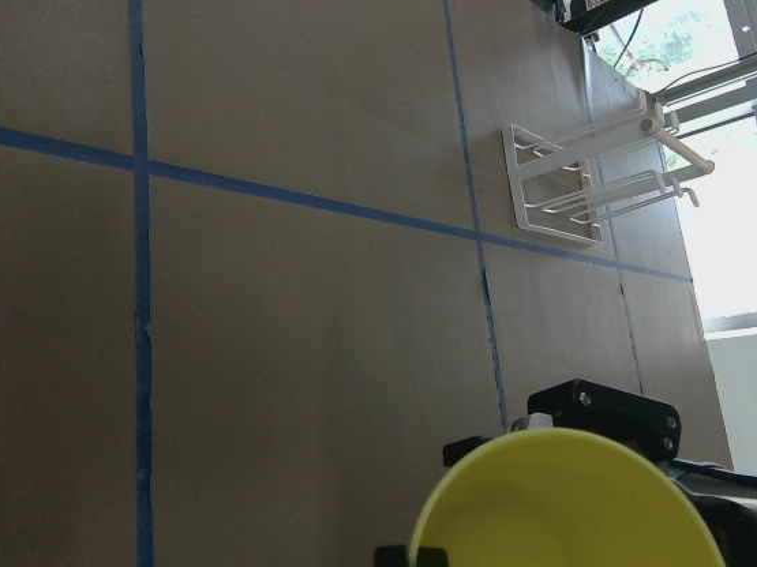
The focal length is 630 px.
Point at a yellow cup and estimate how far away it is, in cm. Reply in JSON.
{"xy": [551, 498], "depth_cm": 23.2}
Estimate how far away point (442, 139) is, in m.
0.679
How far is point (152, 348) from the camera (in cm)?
37.6
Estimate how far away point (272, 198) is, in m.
0.475
